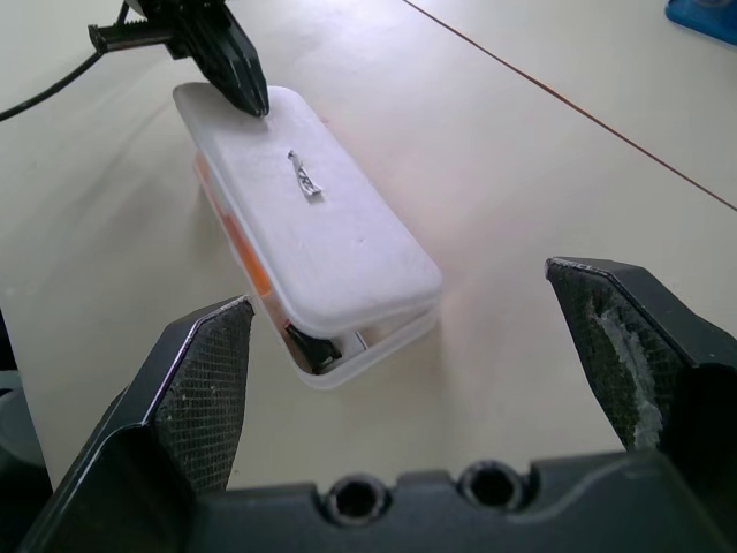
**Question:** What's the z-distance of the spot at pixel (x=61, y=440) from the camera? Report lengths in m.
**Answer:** 0.24

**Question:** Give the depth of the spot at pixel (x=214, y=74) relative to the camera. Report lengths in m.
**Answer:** 0.28

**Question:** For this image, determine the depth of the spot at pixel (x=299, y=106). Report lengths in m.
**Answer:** 0.31

